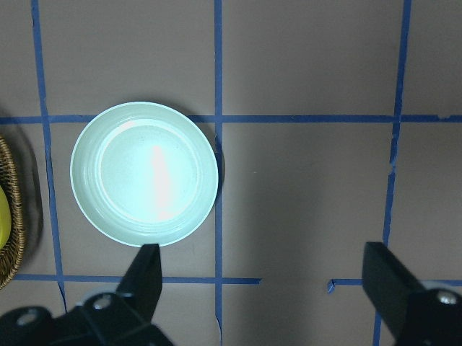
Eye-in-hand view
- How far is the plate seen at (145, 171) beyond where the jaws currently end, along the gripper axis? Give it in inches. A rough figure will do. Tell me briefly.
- Looking down the gripper's axis, the fingertips are behind the plate seen at (145, 171) by 12in.
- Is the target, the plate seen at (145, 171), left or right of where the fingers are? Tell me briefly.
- The lateral correction needed for the plate seen at (145, 171) is to the left.
